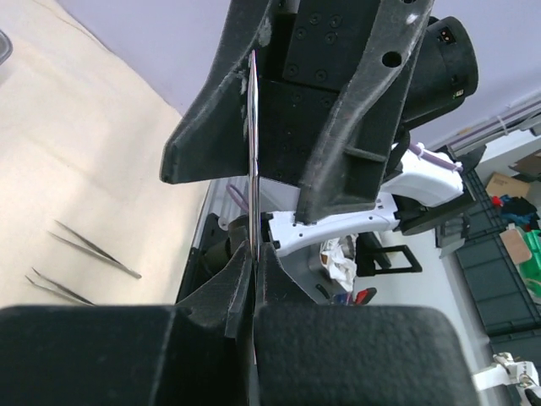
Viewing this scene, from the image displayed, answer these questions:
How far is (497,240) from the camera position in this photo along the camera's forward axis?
90.41 inches

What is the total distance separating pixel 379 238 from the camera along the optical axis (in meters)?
1.72

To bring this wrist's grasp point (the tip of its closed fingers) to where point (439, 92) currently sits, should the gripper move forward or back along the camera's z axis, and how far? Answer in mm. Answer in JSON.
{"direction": "forward", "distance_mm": 71}

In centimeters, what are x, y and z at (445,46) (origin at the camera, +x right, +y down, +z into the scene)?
(11.0, -10.2, 20.9)

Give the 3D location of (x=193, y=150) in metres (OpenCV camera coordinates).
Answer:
(-0.028, -0.019, 0.115)

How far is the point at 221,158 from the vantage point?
13.8 centimetres

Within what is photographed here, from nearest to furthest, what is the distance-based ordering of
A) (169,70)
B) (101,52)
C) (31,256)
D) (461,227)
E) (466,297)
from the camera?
(31,256)
(101,52)
(169,70)
(461,227)
(466,297)

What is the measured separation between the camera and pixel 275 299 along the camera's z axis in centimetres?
8.4

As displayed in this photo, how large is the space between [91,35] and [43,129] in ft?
0.83

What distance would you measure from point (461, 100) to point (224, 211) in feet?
1.69

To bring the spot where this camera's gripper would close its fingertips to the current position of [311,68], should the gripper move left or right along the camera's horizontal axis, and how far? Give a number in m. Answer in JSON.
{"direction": "right", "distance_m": 0.026}

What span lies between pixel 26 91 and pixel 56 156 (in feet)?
0.32

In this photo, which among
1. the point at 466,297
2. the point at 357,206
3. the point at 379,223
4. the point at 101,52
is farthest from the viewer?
the point at 466,297

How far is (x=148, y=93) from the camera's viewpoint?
639 millimetres

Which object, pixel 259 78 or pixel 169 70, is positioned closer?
pixel 259 78

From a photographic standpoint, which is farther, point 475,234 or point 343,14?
point 475,234

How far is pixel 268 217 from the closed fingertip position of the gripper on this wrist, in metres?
0.35

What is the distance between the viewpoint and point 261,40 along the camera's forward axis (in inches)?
5.80

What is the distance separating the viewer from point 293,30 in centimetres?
16.3

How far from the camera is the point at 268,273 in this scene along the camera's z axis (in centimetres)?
10.4

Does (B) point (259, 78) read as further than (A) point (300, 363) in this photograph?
Yes

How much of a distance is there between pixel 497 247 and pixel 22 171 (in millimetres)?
2660

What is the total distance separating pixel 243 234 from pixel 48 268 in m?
0.25

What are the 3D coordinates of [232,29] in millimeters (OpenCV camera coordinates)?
(-19, -80, 148)

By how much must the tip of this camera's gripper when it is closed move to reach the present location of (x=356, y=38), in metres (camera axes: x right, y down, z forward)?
(0.046, -0.099, 0.007)

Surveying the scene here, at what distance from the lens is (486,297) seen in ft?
6.96

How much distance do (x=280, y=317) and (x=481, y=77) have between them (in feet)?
2.50
